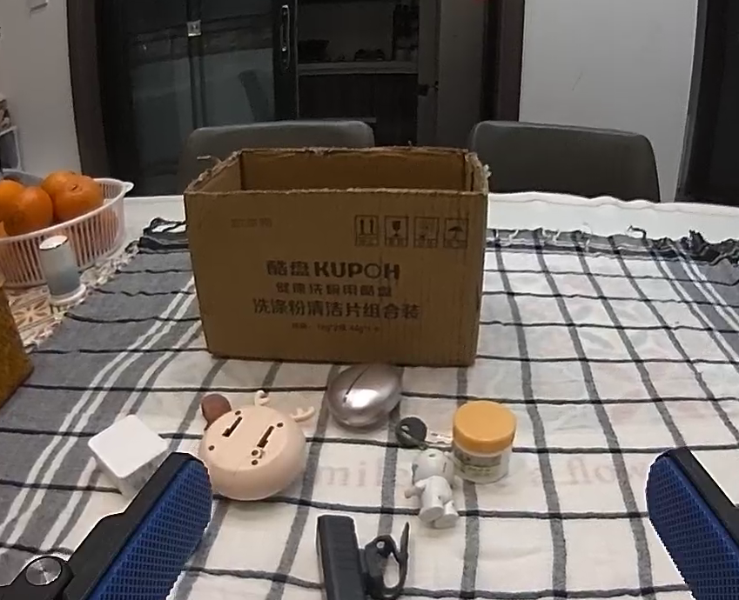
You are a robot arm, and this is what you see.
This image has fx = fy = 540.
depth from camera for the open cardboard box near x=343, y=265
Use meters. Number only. 0.398
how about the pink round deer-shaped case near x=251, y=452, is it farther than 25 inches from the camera no
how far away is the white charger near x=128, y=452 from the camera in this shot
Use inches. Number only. 12.8
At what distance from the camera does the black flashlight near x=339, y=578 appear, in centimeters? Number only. 23.9
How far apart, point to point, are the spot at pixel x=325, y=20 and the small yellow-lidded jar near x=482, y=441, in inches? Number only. 149.4
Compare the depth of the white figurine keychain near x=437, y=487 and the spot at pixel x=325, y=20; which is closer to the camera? white figurine keychain near x=437, y=487
